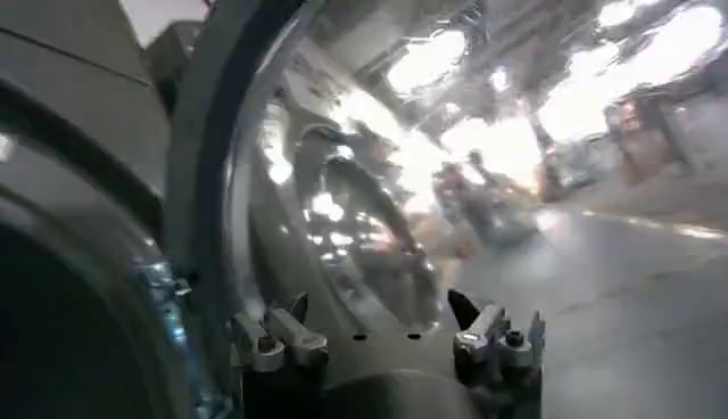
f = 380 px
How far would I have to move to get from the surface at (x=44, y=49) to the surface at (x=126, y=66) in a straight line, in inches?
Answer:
about 4 inches
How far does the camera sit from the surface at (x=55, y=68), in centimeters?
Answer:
about 37 centimeters
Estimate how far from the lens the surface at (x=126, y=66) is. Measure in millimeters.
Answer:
about 469 millimeters
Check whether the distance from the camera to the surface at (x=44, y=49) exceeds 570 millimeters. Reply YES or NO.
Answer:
NO
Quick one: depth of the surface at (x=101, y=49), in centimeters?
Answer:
about 45 centimeters
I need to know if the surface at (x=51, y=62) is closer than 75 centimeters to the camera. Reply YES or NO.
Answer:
YES
